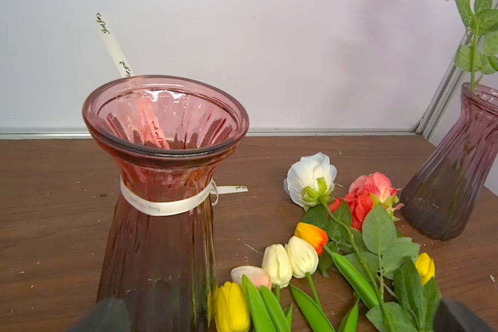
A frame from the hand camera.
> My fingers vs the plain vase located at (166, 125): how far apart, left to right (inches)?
Around 3.1 in to the left.
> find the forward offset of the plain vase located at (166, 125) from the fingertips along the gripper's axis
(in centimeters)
The plain vase located at (166, 125) is 14.3 cm ahead.
